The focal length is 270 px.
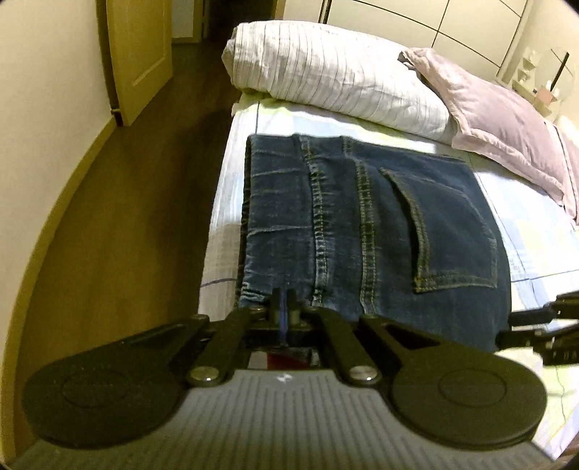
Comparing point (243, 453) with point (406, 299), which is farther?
point (406, 299)

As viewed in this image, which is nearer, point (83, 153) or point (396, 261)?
point (396, 261)

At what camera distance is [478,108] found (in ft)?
1.66

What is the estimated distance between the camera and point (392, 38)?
153.5 cm

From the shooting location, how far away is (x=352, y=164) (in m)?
0.23

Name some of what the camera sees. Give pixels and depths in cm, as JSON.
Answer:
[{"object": "bed", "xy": [224, 203], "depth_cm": 36.8}, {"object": "jeans", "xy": [362, 231], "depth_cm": 19.5}]

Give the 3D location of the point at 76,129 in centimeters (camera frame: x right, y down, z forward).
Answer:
(-96.3, -46.3, 90.9)

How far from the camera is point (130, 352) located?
6.1cm

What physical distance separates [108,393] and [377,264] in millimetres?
172

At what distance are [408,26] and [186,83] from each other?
170.0 cm

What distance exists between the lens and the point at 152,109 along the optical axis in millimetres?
1402

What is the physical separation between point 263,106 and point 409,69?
1.819ft

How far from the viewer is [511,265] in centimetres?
40.0

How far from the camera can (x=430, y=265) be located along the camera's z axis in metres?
0.18

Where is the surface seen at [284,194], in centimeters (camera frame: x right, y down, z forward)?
(0.0, -2.6, 20.3)

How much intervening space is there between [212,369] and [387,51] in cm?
101.1

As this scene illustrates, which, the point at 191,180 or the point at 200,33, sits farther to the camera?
the point at 200,33

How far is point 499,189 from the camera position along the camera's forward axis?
0.56m
